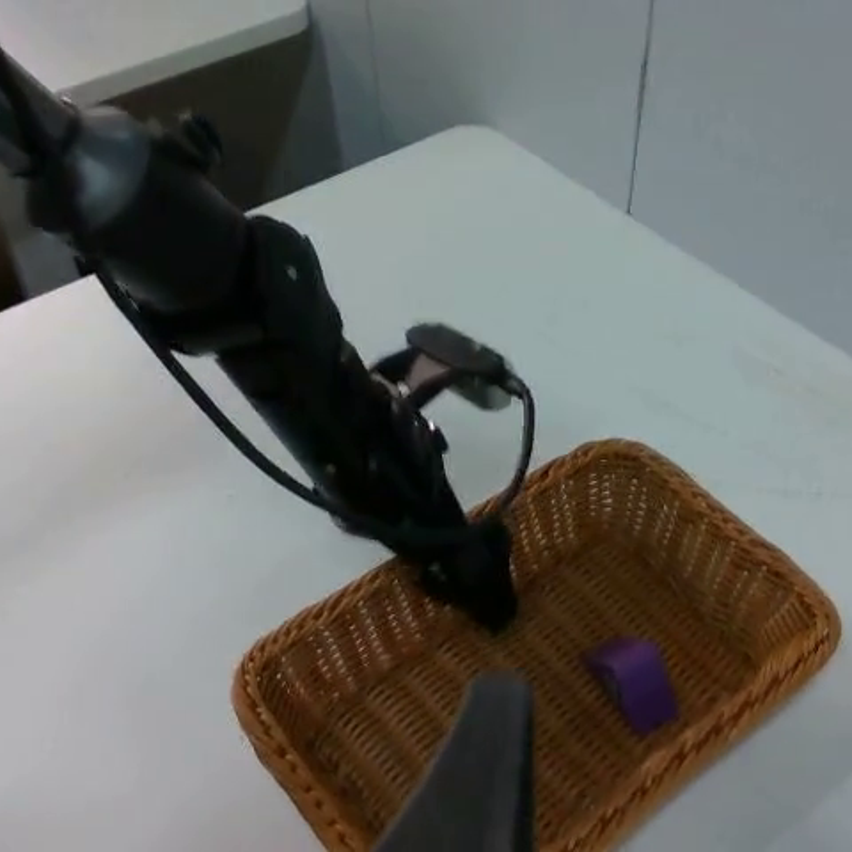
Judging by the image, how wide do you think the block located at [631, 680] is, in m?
0.035
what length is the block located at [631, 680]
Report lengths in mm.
55
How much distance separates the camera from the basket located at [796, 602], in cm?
61.1
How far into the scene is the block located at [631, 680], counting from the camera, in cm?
60.1
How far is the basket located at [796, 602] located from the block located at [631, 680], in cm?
10.3
